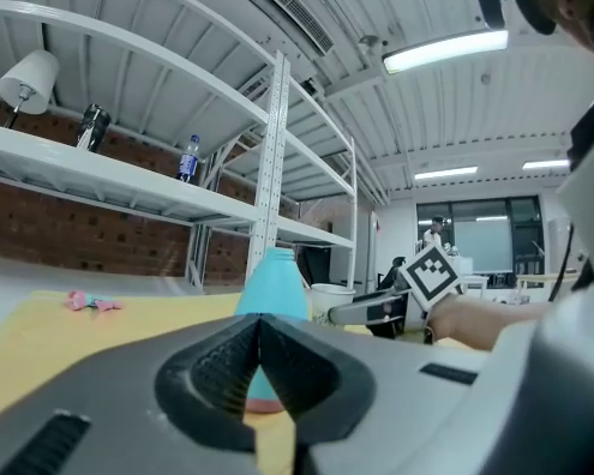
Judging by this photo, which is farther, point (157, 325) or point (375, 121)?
point (375, 121)

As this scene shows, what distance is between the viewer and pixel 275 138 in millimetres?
713

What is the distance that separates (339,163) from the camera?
118.49 inches

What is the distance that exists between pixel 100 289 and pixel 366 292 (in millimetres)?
2344

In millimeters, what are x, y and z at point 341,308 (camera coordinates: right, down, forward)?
(65, 102, 255)

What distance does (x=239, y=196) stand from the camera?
1341mm

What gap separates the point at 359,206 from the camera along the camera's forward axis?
3890 millimetres

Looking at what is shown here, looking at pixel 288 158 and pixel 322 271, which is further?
pixel 322 271

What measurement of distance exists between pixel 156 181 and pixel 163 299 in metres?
0.28

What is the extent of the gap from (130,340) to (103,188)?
1.949 ft

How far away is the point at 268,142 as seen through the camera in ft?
2.19

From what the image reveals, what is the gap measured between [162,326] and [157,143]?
1.04 meters

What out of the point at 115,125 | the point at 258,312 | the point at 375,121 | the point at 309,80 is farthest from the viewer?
the point at 375,121

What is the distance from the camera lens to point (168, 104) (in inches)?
21.06

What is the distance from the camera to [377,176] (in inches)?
161.53

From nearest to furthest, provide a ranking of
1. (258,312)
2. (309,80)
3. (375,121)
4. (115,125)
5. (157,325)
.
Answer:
(258,312)
(157,325)
(115,125)
(309,80)
(375,121)

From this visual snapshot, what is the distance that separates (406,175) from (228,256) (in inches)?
169.08

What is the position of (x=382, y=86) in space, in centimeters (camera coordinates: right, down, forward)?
(110.7, -176.3, 173.9)

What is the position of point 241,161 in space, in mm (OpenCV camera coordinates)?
(-341, -488, 1053)

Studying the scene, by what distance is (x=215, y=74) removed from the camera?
754mm

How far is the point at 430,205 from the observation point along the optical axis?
4.50 m

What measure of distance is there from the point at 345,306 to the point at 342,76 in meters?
2.44
